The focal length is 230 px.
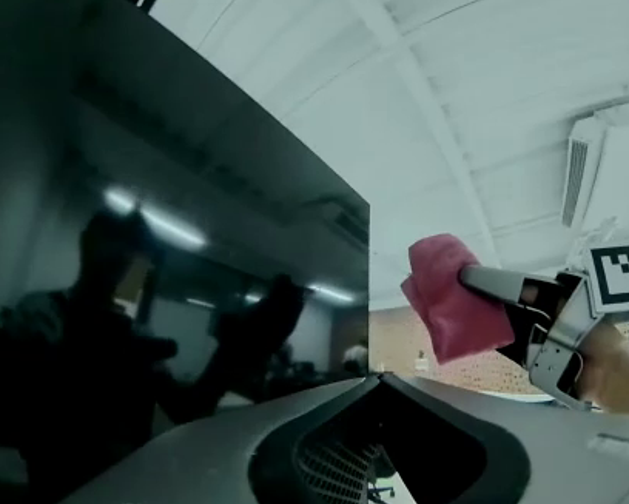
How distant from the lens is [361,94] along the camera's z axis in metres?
1.33

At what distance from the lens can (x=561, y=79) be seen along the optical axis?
2.405 ft

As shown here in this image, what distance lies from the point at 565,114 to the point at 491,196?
3.471 ft

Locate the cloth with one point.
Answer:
(452, 301)

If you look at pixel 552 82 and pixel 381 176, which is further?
pixel 381 176

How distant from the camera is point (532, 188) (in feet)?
5.31

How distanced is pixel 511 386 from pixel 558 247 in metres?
2.32

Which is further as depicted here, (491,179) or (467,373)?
(467,373)

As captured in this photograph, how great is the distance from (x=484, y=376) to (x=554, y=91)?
12.860 feet

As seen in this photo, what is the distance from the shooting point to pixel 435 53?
961 mm

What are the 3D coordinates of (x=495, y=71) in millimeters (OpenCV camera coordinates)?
(1023, -1124, 915)

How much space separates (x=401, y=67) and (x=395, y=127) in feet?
1.48

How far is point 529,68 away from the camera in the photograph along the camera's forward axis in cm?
79.7

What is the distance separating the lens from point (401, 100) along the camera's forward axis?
4.259ft

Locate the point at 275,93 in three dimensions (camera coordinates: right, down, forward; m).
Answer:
(-0.307, -1.060, 1.427)

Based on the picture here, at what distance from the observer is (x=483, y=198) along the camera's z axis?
191.5cm

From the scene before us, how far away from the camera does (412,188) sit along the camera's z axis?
6.644 ft

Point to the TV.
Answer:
(104, 304)

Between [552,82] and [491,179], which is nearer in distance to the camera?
[552,82]
